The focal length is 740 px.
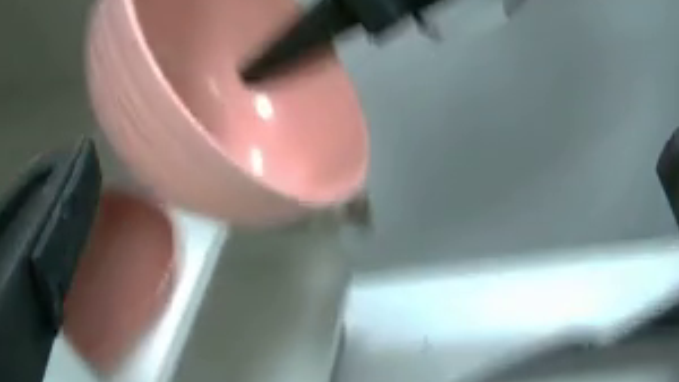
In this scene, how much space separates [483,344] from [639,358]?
346 millimetres

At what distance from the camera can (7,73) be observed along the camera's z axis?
0.74 metres

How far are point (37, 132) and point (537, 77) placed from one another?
0.47 metres

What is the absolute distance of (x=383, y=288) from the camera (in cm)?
99.8

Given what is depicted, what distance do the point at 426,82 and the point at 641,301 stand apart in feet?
1.48

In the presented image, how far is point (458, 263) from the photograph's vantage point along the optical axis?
855 millimetres

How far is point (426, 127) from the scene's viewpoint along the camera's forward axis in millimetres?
727

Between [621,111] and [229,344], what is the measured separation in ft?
1.55

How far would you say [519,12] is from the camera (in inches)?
25.32

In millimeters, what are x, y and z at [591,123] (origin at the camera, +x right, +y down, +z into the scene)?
(243, -64, 717)

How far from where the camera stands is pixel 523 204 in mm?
789

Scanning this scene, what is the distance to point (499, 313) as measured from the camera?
951 millimetres

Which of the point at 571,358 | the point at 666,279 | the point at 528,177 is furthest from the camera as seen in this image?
the point at 666,279

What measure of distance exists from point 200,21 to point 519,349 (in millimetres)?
636

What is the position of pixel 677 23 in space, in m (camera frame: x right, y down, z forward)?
(0.293, -0.144, 0.646)

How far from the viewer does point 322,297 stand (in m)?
0.86

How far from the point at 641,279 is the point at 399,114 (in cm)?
44.8

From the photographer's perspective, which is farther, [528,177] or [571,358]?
[528,177]

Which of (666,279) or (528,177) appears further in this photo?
(666,279)

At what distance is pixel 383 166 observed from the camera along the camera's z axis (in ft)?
2.51

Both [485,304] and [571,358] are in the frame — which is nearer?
[571,358]

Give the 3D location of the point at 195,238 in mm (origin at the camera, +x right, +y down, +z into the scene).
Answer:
(-107, 36, 555)

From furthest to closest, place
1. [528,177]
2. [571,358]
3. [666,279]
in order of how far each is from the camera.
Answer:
[666,279] → [528,177] → [571,358]
